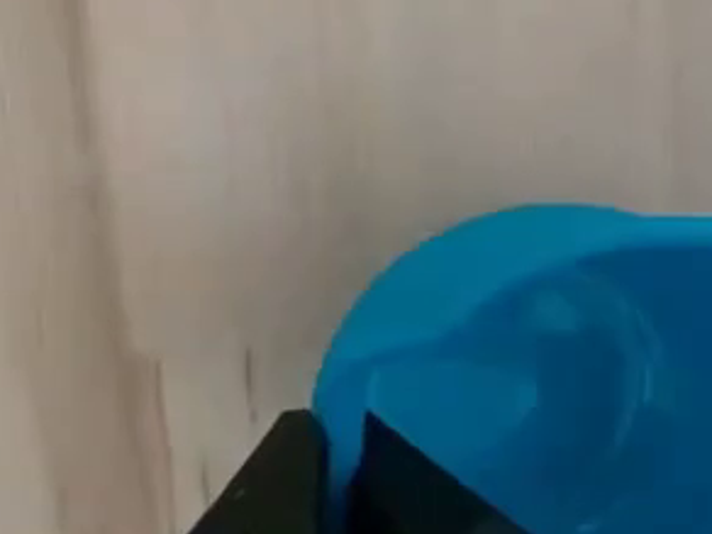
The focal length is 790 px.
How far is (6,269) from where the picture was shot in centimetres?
13.2

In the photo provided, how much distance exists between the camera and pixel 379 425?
0.101 meters

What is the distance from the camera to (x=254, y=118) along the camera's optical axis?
12.8 centimetres

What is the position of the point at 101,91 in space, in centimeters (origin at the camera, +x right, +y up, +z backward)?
(-4.2, 2.9, -12.7)

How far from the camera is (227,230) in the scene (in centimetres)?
13.1

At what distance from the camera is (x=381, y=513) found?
77mm

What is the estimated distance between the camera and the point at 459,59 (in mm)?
127

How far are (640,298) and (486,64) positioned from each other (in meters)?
0.044

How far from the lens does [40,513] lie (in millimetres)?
140

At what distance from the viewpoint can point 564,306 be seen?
0.437 feet

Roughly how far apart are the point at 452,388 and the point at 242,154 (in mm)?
52

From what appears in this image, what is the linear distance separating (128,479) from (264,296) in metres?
0.042

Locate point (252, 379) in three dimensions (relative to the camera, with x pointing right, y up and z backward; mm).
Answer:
(-18, -19, -135)

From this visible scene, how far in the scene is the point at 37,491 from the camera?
0.455 feet

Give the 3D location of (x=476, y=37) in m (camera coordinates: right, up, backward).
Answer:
(0.018, 0.035, -0.126)

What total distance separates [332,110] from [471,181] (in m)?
0.025

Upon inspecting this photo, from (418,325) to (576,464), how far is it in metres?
0.044

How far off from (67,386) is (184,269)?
31 mm
